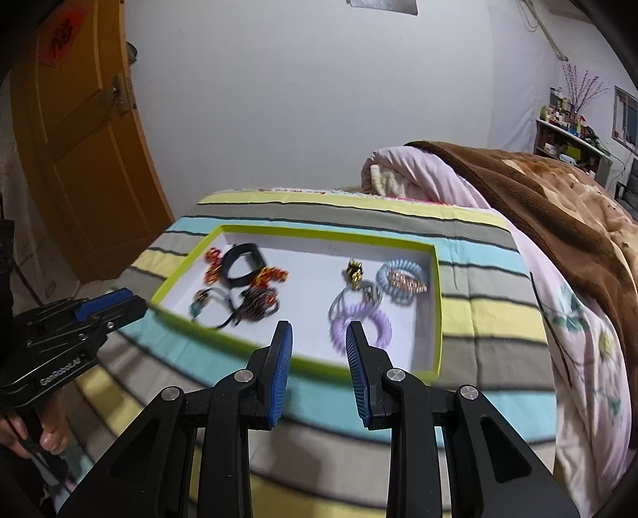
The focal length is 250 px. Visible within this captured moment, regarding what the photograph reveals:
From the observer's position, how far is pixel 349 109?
1076 millimetres

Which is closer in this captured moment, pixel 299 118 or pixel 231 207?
pixel 231 207

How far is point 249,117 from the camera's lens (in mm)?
1023

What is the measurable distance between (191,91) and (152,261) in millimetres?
1063

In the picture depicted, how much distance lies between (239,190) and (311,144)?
2.817 ft

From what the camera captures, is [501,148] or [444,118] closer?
[444,118]

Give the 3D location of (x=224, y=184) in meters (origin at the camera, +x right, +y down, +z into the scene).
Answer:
(-0.511, -0.459, 1.236)

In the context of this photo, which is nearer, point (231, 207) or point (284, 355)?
point (284, 355)

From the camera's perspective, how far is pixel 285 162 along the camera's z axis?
48.03 inches

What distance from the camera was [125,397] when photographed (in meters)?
0.167

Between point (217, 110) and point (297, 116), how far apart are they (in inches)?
16.17

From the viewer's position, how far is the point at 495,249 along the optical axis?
0.268m

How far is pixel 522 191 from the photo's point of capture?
40.7 centimetres

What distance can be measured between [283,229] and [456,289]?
0.214 meters

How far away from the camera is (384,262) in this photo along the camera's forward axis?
27.4cm

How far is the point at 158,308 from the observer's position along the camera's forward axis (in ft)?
0.703

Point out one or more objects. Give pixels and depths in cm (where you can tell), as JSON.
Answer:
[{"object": "gold clip", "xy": [354, 272], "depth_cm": 25.6}, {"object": "purple coil tie", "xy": [383, 329]}, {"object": "orange door", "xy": [80, 159]}, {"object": "pink quilt", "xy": [459, 179], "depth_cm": 45.7}, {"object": "blue coil tie", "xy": [383, 277]}]

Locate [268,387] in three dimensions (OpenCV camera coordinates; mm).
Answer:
(-16, 41, 75)
